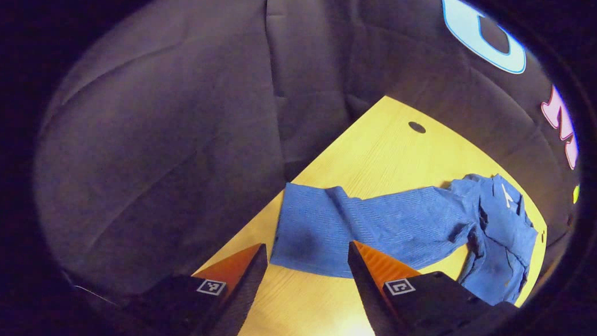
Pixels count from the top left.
<question>Is pixel (315, 232) out past 60 centimeters from the camera?</question>
<answer>no</answer>
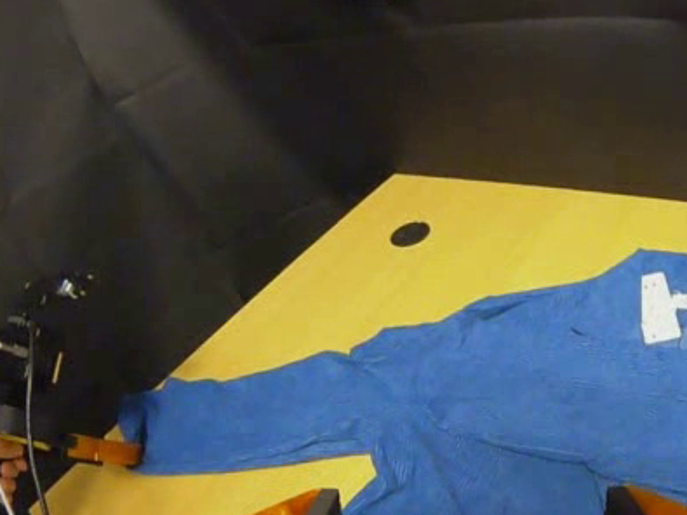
<question>Is pixel (534, 308) out past 80 centimeters from the camera?</question>
<answer>no</answer>
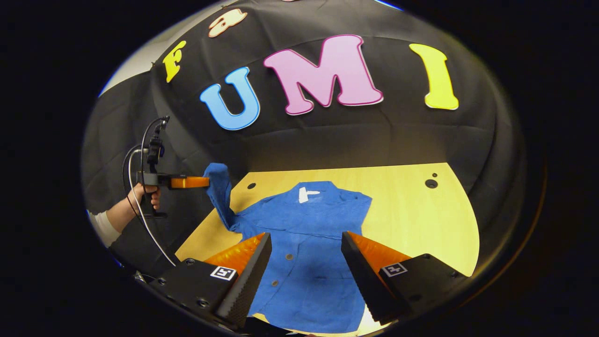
<question>Is pixel (309, 86) out past 20 centimeters from the camera?</question>
<answer>yes</answer>
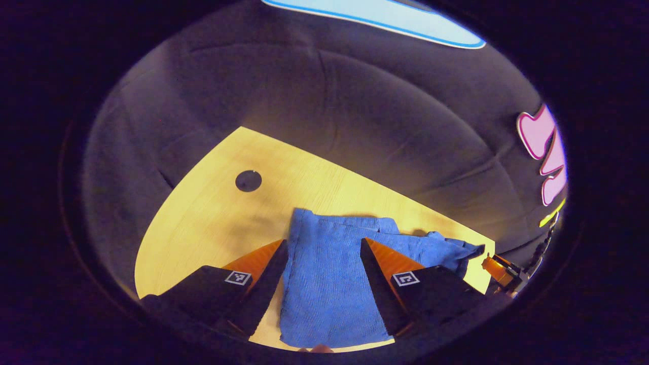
<question>Is pixel (390, 256) out past 7.1 centimeters from the camera?</question>
<answer>yes</answer>
